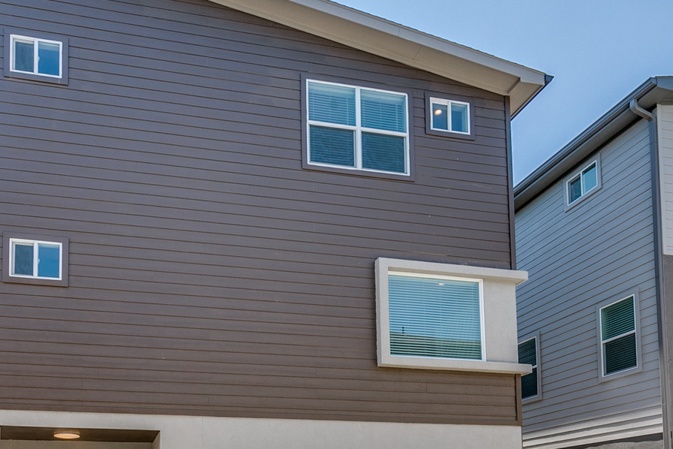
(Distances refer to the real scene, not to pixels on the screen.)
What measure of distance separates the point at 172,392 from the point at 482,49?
6.54 metres

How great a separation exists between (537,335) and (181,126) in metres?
9.21

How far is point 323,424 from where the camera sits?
39.5ft

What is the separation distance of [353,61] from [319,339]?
406cm

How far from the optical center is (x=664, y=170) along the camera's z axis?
48.5 feet

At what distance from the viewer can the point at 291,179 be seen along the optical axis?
12.7 meters

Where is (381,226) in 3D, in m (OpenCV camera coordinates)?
(0.61, 0.03, 13.03)

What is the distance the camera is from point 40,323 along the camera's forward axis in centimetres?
1089

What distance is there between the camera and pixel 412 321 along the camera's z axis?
42.0 feet

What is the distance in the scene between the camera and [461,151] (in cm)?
1387

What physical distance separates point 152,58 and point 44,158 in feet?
6.68

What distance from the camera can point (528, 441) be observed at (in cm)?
1815

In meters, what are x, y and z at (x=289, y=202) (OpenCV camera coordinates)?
(-0.63, -0.30, 12.62)

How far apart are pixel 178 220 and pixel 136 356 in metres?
1.84

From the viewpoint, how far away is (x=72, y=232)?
1133cm

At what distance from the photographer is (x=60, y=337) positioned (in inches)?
431

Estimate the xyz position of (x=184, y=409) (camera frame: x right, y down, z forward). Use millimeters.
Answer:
(-1872, 2275, 11394)

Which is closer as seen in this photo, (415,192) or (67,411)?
(67,411)

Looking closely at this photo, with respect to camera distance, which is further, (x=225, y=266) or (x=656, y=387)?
(x=656, y=387)

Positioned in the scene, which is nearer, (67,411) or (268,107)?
(67,411)

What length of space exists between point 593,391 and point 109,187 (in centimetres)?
897
